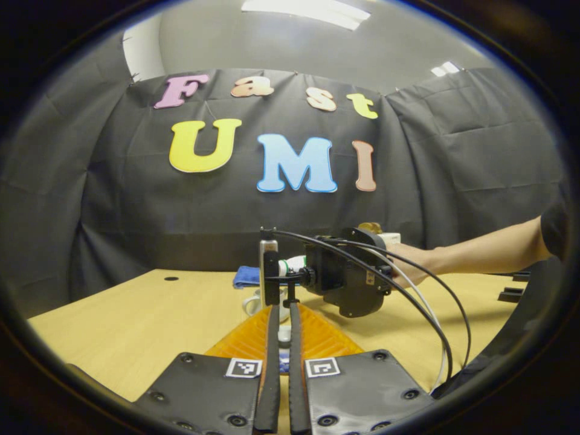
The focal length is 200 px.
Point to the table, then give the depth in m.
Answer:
(135,319), 0.249 m

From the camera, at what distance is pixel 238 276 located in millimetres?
629

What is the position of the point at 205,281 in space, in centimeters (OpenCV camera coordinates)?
(-30.1, 26.0, 60.5)

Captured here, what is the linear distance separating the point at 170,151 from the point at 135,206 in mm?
337

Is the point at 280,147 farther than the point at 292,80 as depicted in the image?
No

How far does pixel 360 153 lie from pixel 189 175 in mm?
895

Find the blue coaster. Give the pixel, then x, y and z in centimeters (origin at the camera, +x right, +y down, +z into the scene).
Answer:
(246, 277), at (-14.3, 22.8, 60.4)

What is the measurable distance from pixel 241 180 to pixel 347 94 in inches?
40.77

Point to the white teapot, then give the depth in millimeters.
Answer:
(253, 301), 338 millimeters

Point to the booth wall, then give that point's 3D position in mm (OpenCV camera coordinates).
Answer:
(135, 199), at (-692, -98, 662)

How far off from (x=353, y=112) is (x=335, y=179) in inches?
23.69

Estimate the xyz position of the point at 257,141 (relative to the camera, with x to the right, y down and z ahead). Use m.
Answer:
(-0.151, -0.415, 0.854)

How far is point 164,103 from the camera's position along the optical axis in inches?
29.14

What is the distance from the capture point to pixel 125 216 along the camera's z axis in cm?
64.0

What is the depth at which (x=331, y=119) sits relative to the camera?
972mm

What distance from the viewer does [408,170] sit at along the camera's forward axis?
932mm

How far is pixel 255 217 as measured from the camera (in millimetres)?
809

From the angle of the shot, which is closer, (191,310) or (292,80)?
(191,310)

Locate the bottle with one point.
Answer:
(292, 264)

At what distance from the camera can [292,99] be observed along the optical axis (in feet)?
3.079

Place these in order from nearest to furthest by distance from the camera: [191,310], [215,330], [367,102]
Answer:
[215,330], [191,310], [367,102]

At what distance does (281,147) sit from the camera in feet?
2.857
